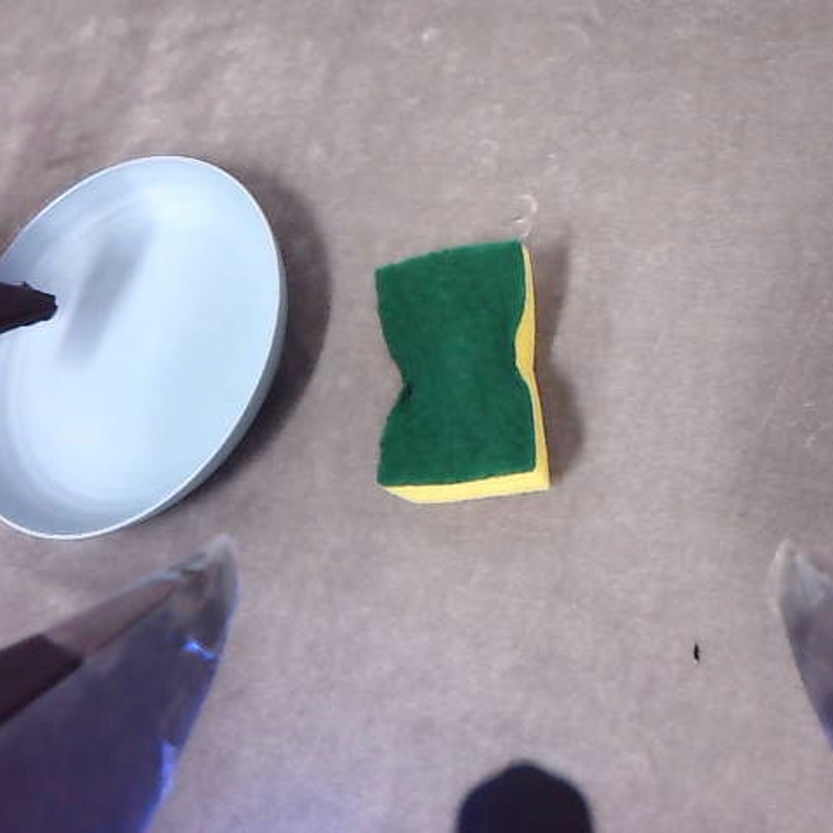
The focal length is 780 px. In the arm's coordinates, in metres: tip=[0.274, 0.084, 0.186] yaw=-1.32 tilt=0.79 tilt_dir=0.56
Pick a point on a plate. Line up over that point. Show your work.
Plate: pixel (91, 415)
Where the gripper would land: (648, 652)
Error right in the picture ~ -0.281 m
Error up in the picture ~ 0.121 m
Picture right, in the arm's axes = (cos(yaw), sin(yaw)) = (cos(-1.32), sin(-1.32)) = (0.248, -0.969)
Picture up, in the arm's axes = (-sin(yaw), cos(yaw)) = (0.969, 0.248)
Move = error right * picture right + error up * picture up = -0.281 * (0.248, -0.969) + 0.121 * (0.969, 0.248) = (0.048, 0.302) m
Goal = tip + move = (0.274, 0.084) + (0.048, 0.302) = (0.322, 0.386) m
Length of the move = sqrt(0.048**2 + 0.302**2) = 0.306 m
Lined up to begin with (within 0.02 m)? 0.306 >= 0.02, so no
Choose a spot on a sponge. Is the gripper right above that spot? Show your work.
Sponge: pixel (465, 424)
Where the gripper would land: (648, 652)
Error right in the picture ~ -0.061 m
Error up in the picture ~ 0.082 m
Picture right, in the arm's axes = (cos(yaw), sin(yaw)) = (cos(-1.32), sin(-1.32)) = (0.248, -0.969)
Picture up, in the arm's axes = (-sin(yaw), cos(yaw)) = (0.969, 0.248)
Move = error right * picture right + error up * picture up = -0.061 * (0.248, -0.969) + 0.082 * (0.969, 0.248) = (0.064, 0.079) m
Goal = tip + move = (0.274, 0.084) + (0.064, 0.079) = (0.338, 0.163) m
Length of the move = sqrt(0.064**2 + 0.079**2) = 0.102 m
Lined up (within 0.02 m)? 0.102 >= 0.02, so no
